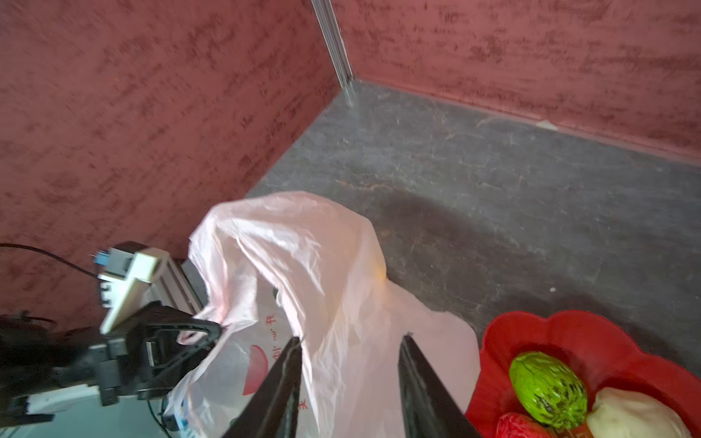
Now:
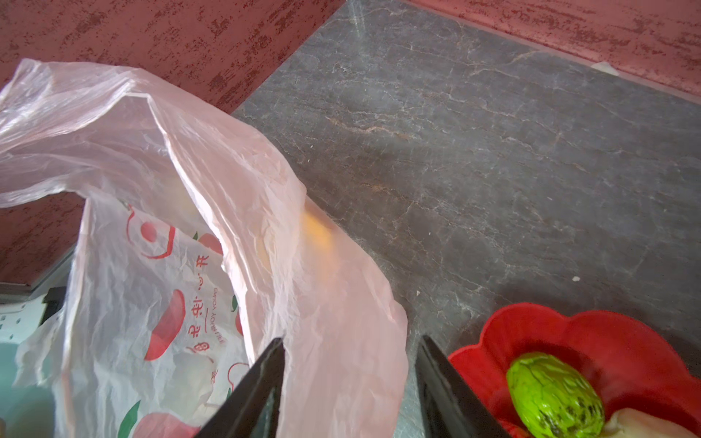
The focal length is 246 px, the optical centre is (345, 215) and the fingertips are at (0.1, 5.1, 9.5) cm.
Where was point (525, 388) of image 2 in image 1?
[522, 379]
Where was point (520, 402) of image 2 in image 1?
[520, 391]
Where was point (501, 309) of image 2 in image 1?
[495, 320]
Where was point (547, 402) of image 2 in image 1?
[538, 386]
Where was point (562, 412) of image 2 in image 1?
[550, 392]
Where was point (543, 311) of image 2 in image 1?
[527, 316]
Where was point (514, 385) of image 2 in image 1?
[515, 380]
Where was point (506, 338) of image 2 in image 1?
[503, 343]
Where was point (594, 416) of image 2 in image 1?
[575, 393]
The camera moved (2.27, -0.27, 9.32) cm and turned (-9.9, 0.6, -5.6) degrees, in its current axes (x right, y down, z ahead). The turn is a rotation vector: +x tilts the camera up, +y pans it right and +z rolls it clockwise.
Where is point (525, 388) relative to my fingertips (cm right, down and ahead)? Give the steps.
Match in image 1: (522, 379)
Lens distortion: small
Corrected for the turn = (522, 379) rotated by (9.9, -0.6, 5.6) degrees = (488, 337)
Disparity in y = 337 − 388 = -51 px
Pixels from centre = 337 − 215 = 122 px
Depth = (focal length × move down − pixels from centre × move ahead) / disparity = (246 × (-0.27) − 122 × 9.32) / (-51) = (-66.42 − 1137.04) / (-51) = -1203.46 / (-51) = 23.6 cm
Right of the camera ≈ 17.4 cm
Down from the camera ≈ 15.5 cm
From the fingertips = (right, down, depth) − fingertips = (17.4, 15.5, 23.6) − (0.1, 5.1, 9.5) = (17.3, 10.4, 14.1) cm
Between the fingers? no
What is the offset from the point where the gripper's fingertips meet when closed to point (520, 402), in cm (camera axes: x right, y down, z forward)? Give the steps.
Match in image 1: (520, 391)
Lens distortion: small
Corrected for the turn = (520, 391) rotated by (9.9, -0.6, 5.6) degrees = (485, 346)
Disparity in y = 346 − 402 = -56 px
Pixels from centre = 346 − 215 = 131 px
Depth = (focal length × move down − pixels from centre × move ahead) / disparity = (246 × (-0.27) − 131 × 9.32) / (-56) = (-66.42 − 1220.92) / (-56) = -1287.34 / (-56) = 23.0 cm
Right of the camera ≈ 16.4 cm
Down from the camera ≈ 16.3 cm
From the fingertips = (right, down, depth) − fingertips = (16.4, 16.3, 23.0) − (0.1, 5.1, 9.5) = (16.3, 11.2, 13.5) cm
Between the fingers? no
